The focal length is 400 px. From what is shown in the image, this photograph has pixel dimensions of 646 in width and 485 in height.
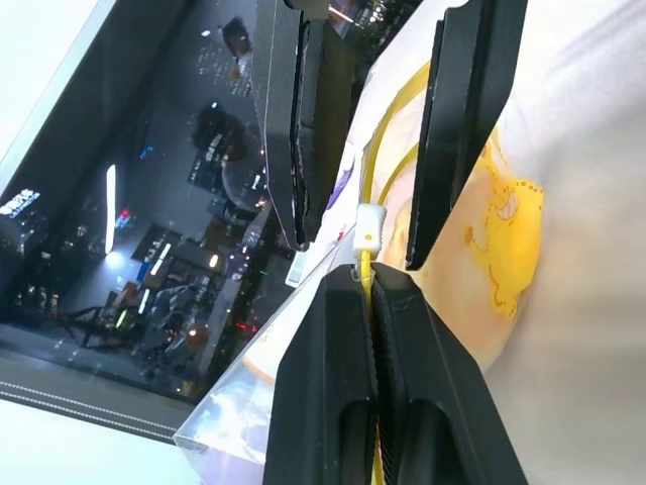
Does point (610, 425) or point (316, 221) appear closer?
point (316, 221)

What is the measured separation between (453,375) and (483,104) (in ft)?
0.170

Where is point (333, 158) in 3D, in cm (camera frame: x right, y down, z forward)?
(0.3, -2.2, 9.8)

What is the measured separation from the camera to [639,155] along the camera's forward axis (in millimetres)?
172

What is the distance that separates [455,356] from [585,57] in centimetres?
24.5

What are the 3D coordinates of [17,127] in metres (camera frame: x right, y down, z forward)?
(-0.711, -0.278, 0.931)

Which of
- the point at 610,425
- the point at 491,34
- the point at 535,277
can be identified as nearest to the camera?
the point at 491,34

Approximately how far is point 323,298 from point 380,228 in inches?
1.13

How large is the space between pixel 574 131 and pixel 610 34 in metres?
0.061

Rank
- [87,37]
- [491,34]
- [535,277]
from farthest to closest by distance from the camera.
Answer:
[87,37] → [535,277] → [491,34]

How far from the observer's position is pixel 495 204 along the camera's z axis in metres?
0.178

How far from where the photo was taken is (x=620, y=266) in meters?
0.159

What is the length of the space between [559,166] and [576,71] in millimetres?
66

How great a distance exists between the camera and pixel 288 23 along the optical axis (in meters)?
0.081

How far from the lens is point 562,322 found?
0.560 feet

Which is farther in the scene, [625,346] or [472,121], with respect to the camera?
[625,346]

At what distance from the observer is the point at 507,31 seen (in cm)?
7.6

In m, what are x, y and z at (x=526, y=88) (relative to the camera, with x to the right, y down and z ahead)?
(0.140, -0.107, 0.267)

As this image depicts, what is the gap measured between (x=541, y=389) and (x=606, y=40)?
0.195 metres

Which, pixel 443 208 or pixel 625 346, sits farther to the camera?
pixel 625 346

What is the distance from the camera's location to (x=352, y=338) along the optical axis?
0.067 m

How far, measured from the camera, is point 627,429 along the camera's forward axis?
0.437ft

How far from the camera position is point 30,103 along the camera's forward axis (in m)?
0.942
